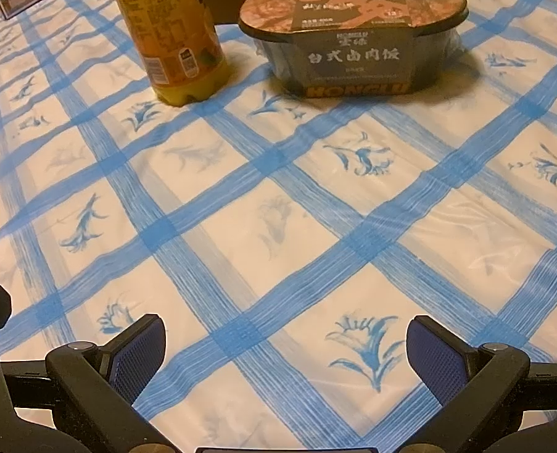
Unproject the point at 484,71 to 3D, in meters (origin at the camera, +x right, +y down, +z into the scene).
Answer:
(0.208, -0.155, 0.414)

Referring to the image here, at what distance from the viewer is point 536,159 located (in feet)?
1.091

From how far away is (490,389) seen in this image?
0.242 ft

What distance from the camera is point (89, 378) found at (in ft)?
0.256

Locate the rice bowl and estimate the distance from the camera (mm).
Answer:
(352, 31), 350 mm

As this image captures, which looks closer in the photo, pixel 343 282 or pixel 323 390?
pixel 323 390

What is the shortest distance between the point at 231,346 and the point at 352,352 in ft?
0.249

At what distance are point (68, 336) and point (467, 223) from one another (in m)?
0.301

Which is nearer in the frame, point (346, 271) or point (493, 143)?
point (346, 271)

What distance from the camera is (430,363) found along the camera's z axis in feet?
0.383

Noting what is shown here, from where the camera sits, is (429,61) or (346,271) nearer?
(346,271)

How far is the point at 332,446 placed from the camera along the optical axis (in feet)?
0.758

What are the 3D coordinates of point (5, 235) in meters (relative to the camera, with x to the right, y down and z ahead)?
(-0.263, 0.011, 0.390)

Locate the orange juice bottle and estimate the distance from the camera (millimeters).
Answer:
(158, 0), 379 millimeters

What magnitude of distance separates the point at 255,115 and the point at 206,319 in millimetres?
213

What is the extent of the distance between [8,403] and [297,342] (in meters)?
0.225

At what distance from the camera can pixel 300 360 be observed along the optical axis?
10.62 inches

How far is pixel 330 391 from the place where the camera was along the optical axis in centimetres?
25.2

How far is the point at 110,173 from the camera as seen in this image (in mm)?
415
